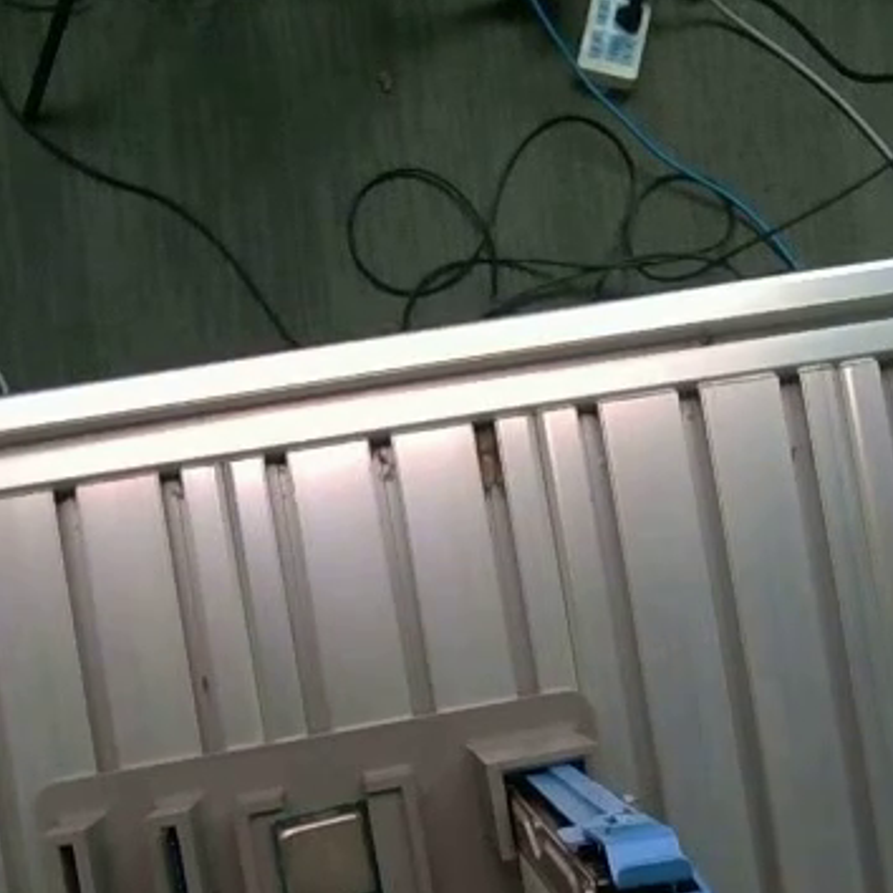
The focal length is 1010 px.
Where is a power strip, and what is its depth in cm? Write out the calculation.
Location: (611, 51)
Edges: (586, 24), (646, 36)
Size in the image = sqrt((646 - 586)^2 + (36 - 24)^2) = 61 px
Actual size ≈ 7.3 cm
Depth = focal length * actual size / size in the image = 1010 * 7.3 / 61 = 120.9 cm
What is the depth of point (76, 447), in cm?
37.2
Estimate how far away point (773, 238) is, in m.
1.22
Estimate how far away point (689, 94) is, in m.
1.22
